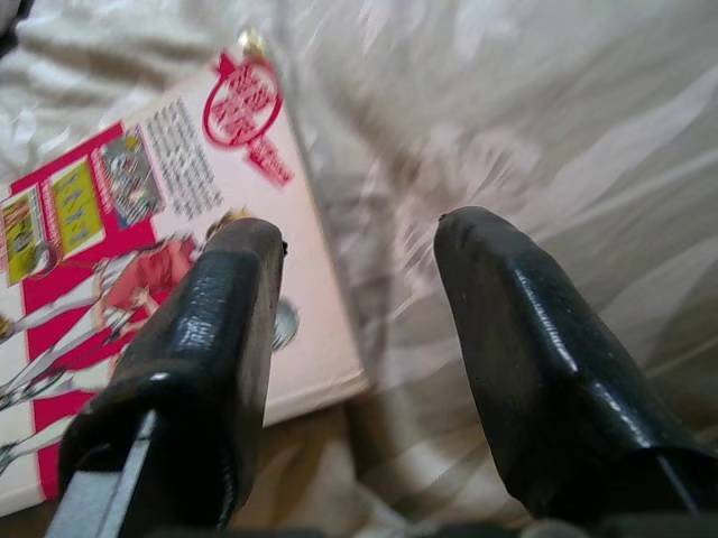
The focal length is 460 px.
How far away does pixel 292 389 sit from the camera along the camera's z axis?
0.150 meters

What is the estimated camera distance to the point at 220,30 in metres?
0.230

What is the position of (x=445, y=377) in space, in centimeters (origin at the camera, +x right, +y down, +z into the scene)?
(2.9, 3.6, 14.1)

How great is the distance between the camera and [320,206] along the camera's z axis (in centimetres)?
17.2

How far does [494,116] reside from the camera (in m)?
0.158

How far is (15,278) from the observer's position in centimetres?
20.7

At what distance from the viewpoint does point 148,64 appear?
237 mm

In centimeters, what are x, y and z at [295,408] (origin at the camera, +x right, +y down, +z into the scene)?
(-2.0, 4.8, 14.8)

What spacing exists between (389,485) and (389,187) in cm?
10.3

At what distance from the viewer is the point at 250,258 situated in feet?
0.248

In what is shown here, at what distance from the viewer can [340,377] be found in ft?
0.488

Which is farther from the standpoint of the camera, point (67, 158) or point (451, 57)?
point (67, 158)

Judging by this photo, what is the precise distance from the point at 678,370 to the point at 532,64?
0.366ft

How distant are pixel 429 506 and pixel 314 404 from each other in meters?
0.049

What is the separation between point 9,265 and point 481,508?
0.756 ft

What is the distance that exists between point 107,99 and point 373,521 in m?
0.241

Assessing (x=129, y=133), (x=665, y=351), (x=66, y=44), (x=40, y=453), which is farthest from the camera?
(x=66, y=44)

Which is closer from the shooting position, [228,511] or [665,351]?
[228,511]

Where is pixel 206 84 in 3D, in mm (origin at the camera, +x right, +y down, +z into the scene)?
(-71, -87, 214)

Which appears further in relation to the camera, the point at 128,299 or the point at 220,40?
the point at 220,40

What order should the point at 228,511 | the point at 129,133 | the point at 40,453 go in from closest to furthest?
the point at 228,511, the point at 40,453, the point at 129,133

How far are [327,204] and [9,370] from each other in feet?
0.492

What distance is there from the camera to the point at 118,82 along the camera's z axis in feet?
0.791
